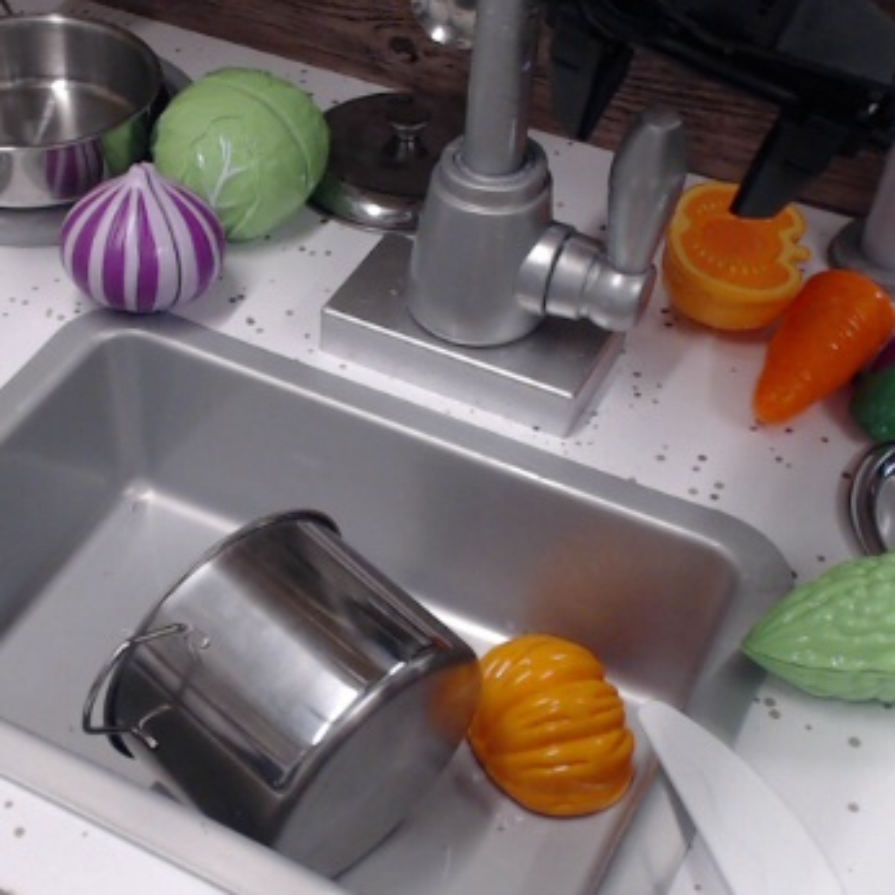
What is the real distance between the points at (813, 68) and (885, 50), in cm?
2.3
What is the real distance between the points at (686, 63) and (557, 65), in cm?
3.5
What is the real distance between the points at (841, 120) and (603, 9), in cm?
6.8
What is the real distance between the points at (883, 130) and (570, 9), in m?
0.086
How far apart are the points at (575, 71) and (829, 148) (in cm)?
7.1
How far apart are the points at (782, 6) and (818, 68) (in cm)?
2.2
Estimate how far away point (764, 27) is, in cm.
38.6
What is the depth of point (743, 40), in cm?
39.2
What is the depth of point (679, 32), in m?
0.414
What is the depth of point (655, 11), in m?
0.417
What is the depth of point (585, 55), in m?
0.424
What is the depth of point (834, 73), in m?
0.400
